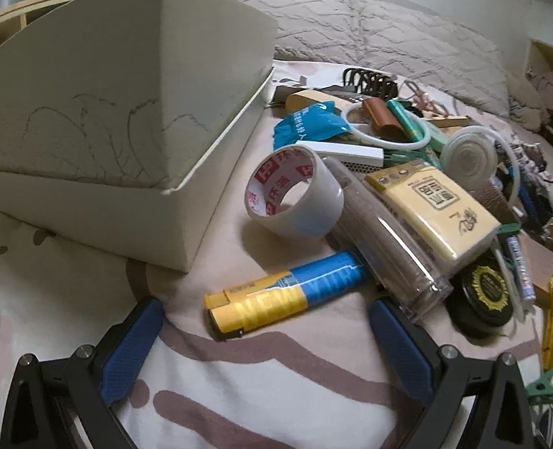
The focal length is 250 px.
The distance of the surface at column 334, row 180 from the surface at column 215, row 251 is about 2.7 in.
From the lens, the surface at column 158, row 394 is about 2.6 in away.
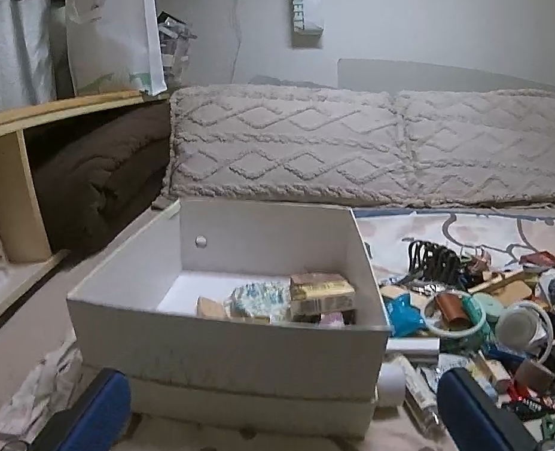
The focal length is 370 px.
The distance of the surface at column 229, row 157 from the surface at column 387, row 194 is about 16.5 in.
From the lens, the surface at column 214, row 232 is about 22.0 in away.
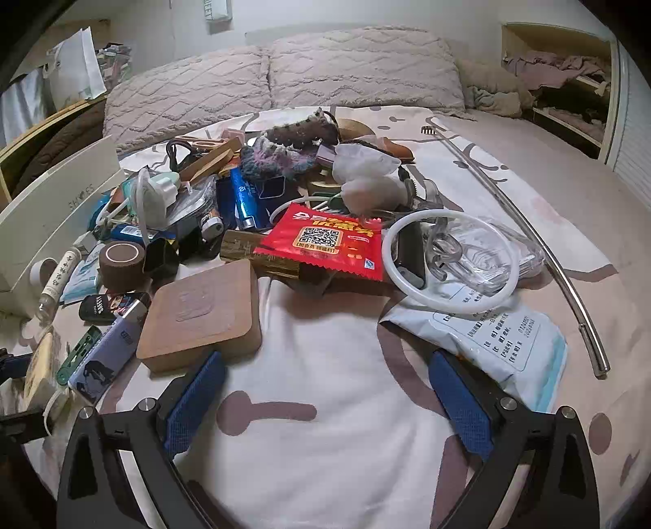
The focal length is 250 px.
The distance of the surface at column 186, row 409 from the surface at column 247, row 326 is about 2.0 in.
From the lens, the surface at column 499, row 353 is about 3.3 in away.
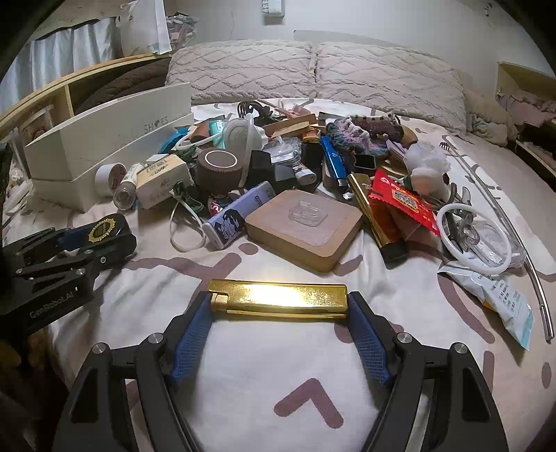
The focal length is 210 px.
The distance of the surface at column 218, row 254 from the surface at column 292, row 161 is about 5.2 in.
From the lens, the surface at column 362, row 242 is about 5.7 in away.
